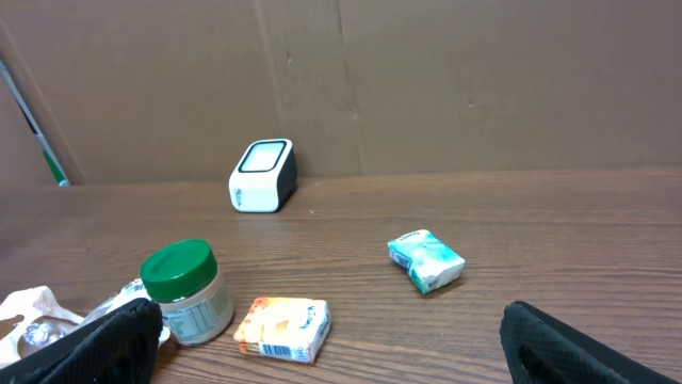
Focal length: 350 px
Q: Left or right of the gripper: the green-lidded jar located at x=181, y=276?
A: left
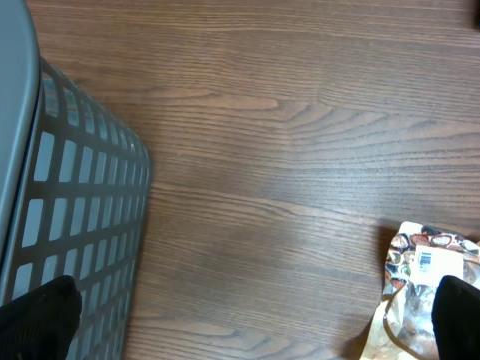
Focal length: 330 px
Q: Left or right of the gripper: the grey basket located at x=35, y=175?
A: left
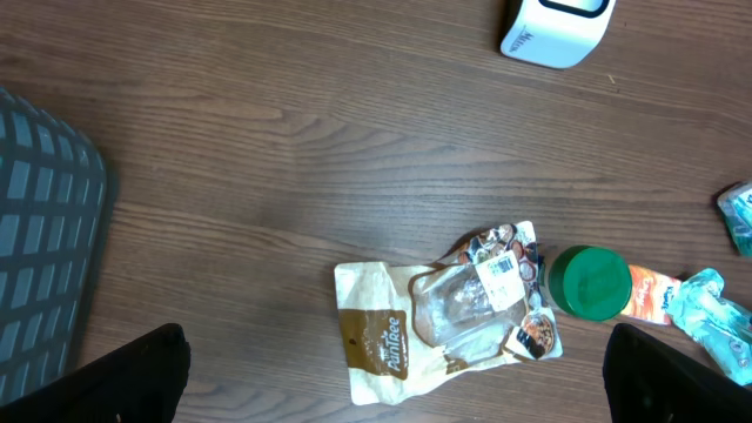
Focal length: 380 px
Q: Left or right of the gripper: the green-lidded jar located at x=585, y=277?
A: right
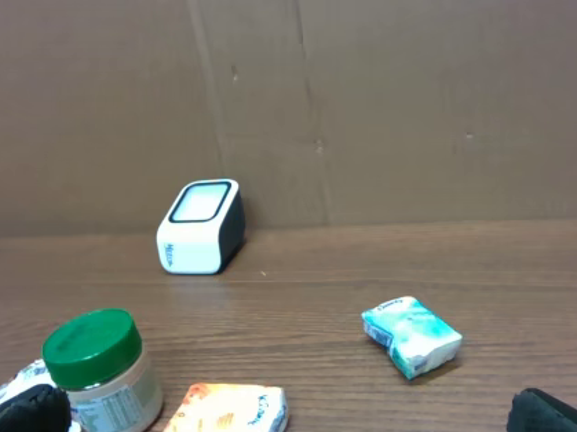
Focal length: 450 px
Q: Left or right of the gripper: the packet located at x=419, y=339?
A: right
